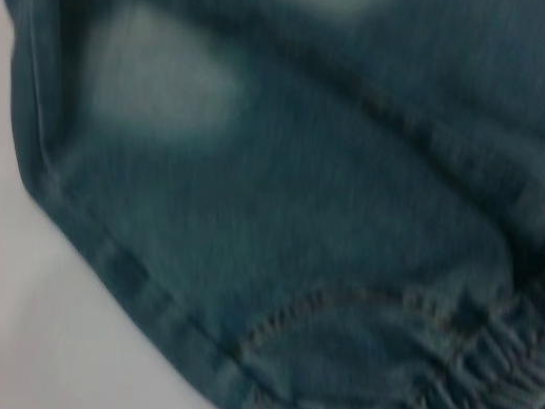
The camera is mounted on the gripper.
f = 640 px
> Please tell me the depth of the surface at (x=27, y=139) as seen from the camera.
The depth is 42.4 centimetres.
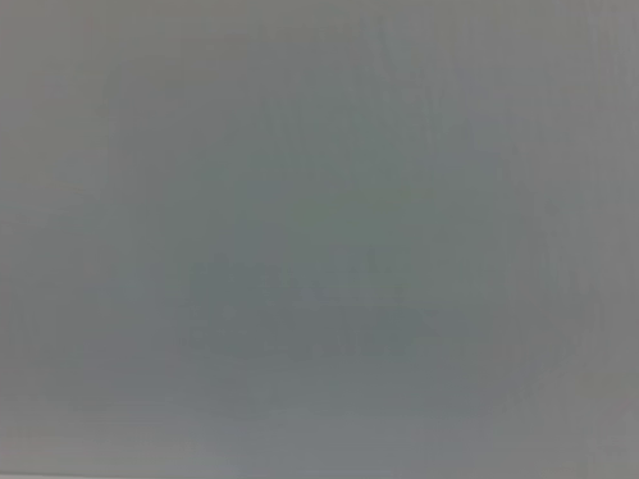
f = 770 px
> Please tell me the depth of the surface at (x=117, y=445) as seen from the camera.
The depth is 45.3 centimetres.
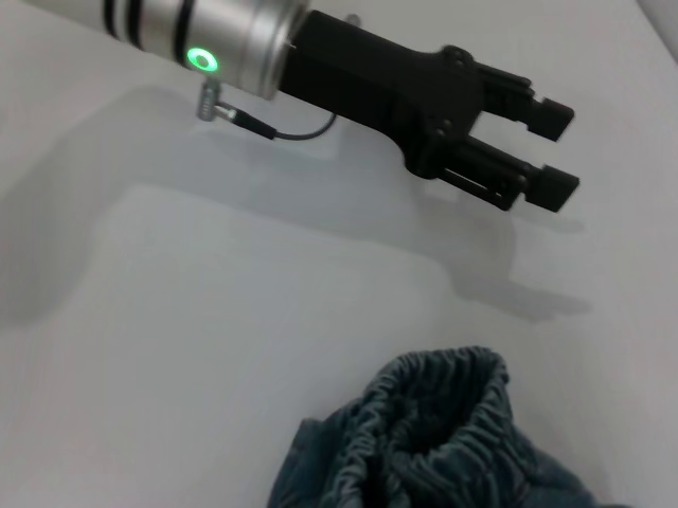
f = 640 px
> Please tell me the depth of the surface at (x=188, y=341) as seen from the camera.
The depth is 36.1 centimetres.
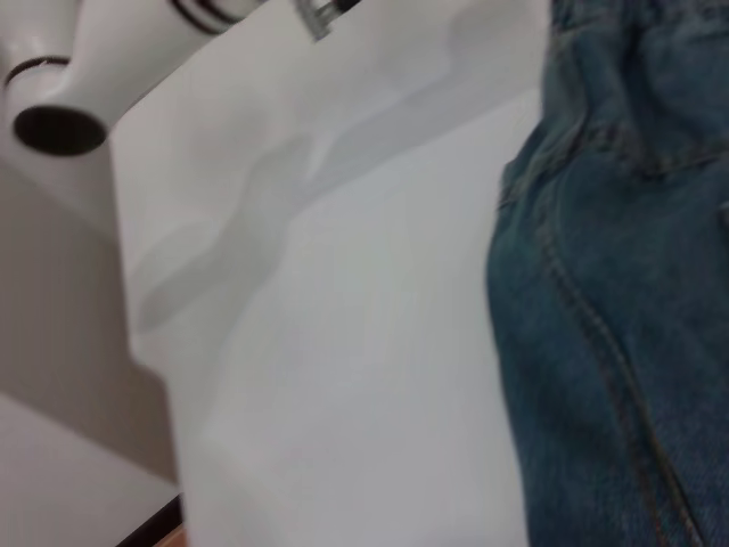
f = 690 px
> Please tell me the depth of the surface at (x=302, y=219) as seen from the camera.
The depth is 44.4 centimetres.
